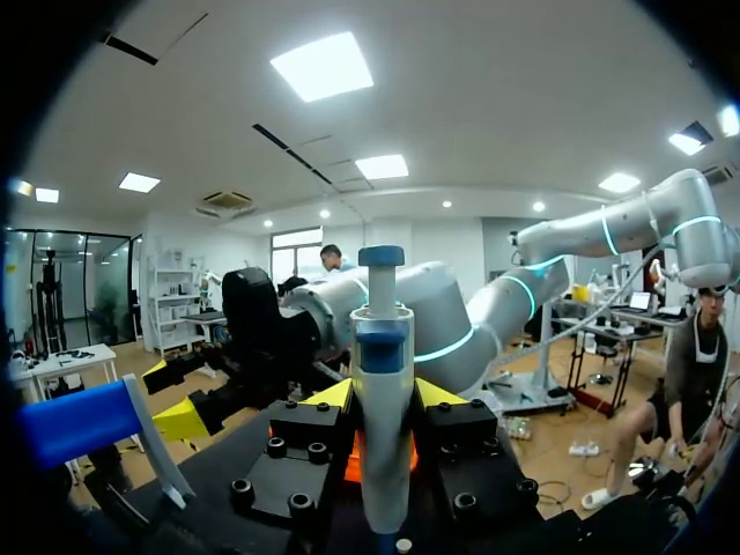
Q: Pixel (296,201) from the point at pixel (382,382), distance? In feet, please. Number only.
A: 14.6
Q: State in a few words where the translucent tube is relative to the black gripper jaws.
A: Between the gripper jaws
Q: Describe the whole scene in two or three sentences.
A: A bright indoor workspace is seen through a wide-angle lens, with a black gripper holding a translucent tube in the foreground. Large silver robot arms with glowing cyan rings extend across the middle and right. One person is seated at the right and another is visible in the background, among tables and white shelves.
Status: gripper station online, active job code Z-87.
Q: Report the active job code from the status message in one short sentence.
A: The active job code is Z-87.
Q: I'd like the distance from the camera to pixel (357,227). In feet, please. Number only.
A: 18.2
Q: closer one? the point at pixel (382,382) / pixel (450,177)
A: point at pixel (382,382)
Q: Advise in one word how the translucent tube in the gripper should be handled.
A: Gently
